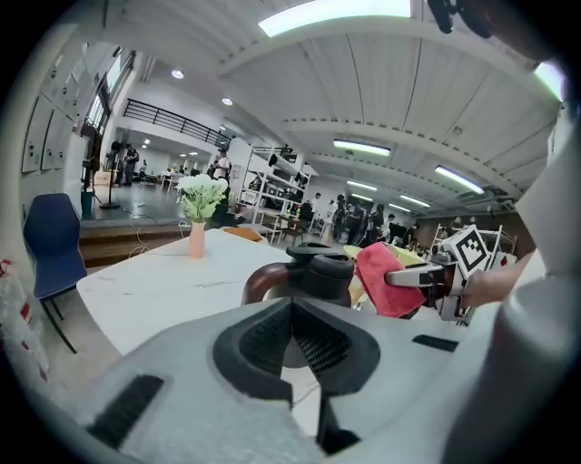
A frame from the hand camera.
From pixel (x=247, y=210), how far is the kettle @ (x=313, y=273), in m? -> About 2.746 m
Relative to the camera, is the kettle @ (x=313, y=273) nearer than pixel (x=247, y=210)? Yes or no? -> Yes
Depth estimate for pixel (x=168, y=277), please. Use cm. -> About 29.2 cm
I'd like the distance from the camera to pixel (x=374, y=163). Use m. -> About 3.617 m
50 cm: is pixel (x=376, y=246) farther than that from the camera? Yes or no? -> No
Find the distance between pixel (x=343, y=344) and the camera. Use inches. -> About 2.7 in
